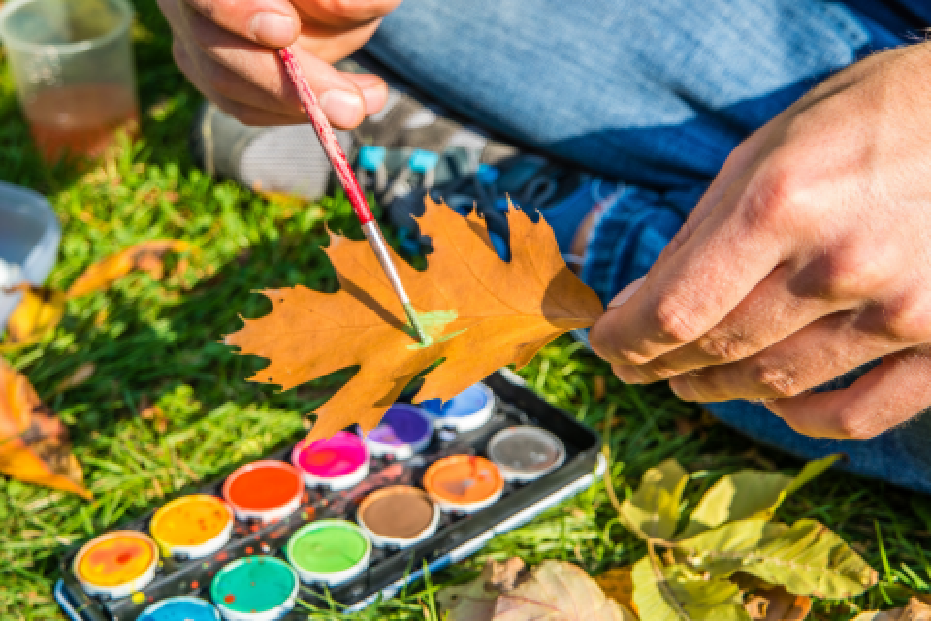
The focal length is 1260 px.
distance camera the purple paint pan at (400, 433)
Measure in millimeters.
493 millimeters, roughly.
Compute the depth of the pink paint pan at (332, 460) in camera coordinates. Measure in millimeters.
Approximately 476 millimeters.
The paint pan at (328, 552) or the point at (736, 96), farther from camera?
The more distant is the point at (736, 96).
